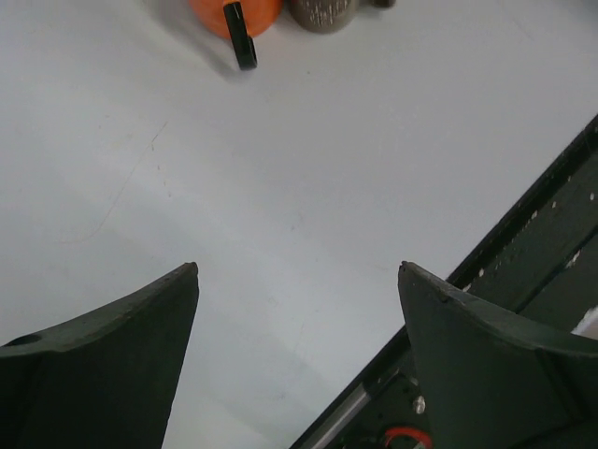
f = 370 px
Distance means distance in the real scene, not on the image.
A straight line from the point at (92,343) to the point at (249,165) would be 29 cm long.
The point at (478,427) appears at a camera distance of 8 cm.
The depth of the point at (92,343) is 7 cm.
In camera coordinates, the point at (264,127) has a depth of 34 cm.
